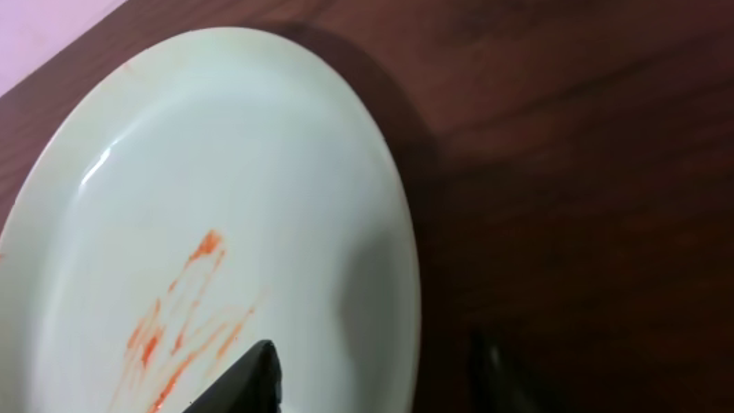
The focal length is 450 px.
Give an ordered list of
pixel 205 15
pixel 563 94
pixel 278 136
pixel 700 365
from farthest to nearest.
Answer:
1. pixel 205 15
2. pixel 278 136
3. pixel 563 94
4. pixel 700 365

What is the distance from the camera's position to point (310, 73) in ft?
0.45

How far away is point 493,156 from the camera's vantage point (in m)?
0.12

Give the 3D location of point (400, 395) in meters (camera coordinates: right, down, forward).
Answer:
(0.008, 0.046, 0.108)

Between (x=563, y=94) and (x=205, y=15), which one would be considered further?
(x=205, y=15)

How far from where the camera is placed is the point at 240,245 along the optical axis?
148 mm

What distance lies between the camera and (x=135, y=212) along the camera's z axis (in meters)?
0.18

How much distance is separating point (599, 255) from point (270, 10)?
0.14m

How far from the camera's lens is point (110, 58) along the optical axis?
0.703 ft

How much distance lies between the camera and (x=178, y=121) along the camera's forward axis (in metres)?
0.18

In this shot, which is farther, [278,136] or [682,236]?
[278,136]

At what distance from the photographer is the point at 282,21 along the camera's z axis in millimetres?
166

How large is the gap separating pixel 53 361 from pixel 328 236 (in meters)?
0.14

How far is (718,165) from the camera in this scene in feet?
0.31

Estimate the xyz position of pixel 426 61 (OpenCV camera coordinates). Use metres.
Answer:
(0.018, -0.043, 0.133)

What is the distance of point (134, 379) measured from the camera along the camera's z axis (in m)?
0.16

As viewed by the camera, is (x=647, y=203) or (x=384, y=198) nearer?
(x=647, y=203)

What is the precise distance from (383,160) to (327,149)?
0.03 m

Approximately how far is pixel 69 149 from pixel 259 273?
0.11m

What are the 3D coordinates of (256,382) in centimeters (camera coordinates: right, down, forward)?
(-1.9, 3.0, 7.7)

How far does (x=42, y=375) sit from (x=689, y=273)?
224mm

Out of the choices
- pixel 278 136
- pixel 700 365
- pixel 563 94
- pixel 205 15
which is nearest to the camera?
pixel 700 365

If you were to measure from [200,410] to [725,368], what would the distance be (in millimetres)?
96
